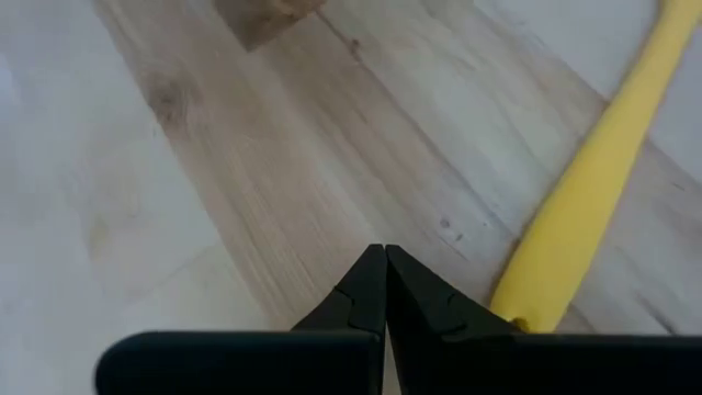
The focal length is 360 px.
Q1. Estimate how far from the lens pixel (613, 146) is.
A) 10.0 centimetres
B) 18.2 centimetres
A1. A

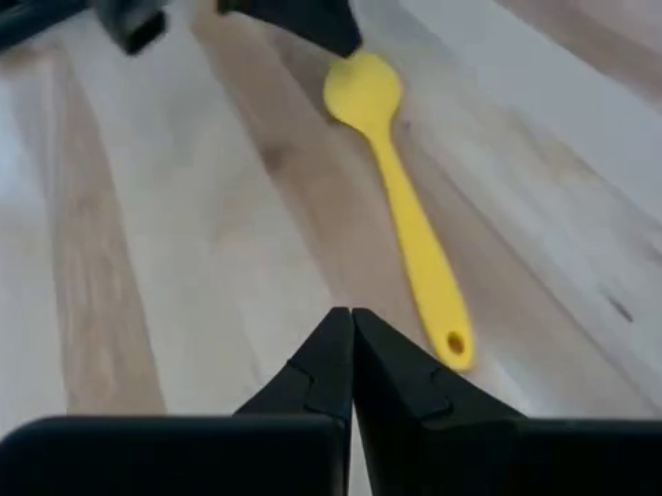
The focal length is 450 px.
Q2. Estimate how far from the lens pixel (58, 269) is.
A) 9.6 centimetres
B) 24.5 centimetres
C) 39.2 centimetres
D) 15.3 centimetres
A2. B

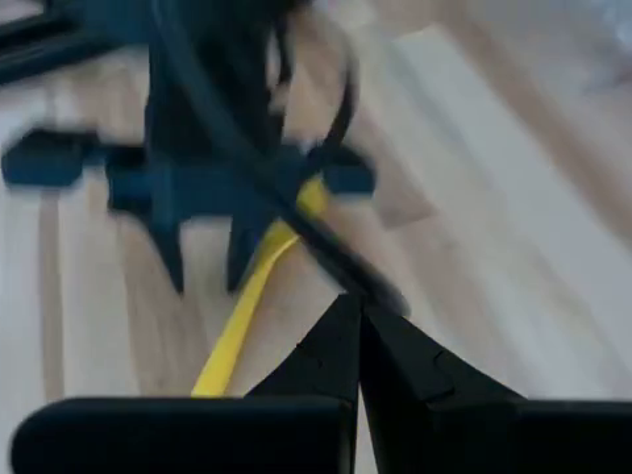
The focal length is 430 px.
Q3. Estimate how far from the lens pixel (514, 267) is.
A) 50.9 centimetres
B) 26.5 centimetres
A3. B

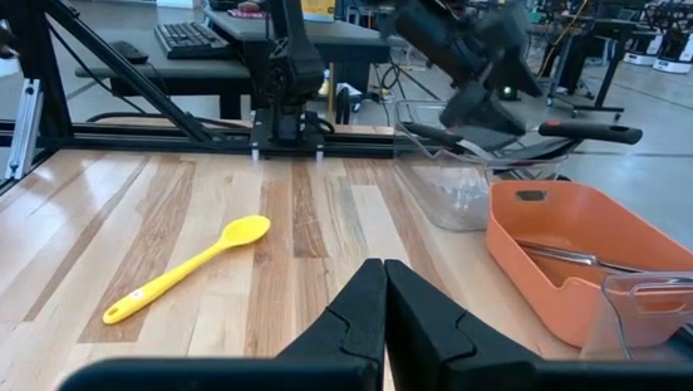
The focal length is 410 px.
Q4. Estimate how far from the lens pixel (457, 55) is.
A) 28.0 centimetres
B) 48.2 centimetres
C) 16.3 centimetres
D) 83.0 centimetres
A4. B

